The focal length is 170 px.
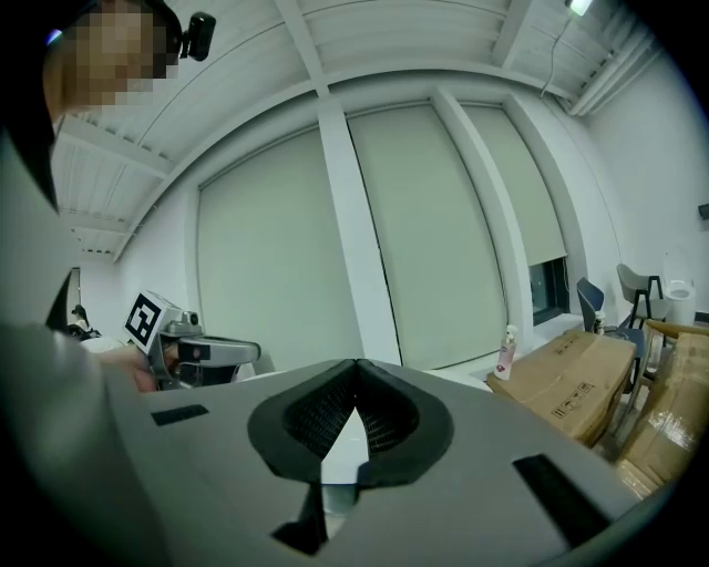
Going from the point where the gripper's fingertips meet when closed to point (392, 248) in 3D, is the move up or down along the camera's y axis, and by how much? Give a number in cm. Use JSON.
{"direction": "up", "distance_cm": 25.9}

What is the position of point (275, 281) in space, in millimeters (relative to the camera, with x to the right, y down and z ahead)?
(-636, 26, 1248)

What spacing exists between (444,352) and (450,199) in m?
1.109

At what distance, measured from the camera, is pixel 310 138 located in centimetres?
121.3

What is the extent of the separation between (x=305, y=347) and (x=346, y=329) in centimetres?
36.7

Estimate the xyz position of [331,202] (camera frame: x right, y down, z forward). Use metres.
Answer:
(-0.179, -0.574, 1.182)

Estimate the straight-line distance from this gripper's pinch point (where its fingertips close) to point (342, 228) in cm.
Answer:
97.1

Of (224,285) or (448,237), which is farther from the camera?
(224,285)

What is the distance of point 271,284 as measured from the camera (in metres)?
1.253

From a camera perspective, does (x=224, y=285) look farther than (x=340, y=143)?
Yes

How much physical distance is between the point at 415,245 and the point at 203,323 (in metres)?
2.145

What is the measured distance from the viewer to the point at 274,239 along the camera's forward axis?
4.104 ft

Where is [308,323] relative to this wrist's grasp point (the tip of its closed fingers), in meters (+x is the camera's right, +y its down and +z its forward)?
(-0.347, 0.288, 1.101)

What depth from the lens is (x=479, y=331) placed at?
1.024m

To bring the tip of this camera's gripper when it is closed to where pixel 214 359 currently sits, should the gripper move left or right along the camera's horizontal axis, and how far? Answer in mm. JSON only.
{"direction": "left", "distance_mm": 176}

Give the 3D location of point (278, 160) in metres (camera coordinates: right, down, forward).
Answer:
(-0.701, -1.081, 1.256)

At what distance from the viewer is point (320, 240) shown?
119.3 centimetres

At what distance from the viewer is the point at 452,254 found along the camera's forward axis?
106.2 cm

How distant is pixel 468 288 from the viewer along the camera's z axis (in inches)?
41.07

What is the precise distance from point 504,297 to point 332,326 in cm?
128.2

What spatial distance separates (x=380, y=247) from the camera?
1132 millimetres

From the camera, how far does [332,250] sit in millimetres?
1180

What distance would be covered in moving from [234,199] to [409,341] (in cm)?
197.4

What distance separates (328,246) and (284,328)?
28.81 inches
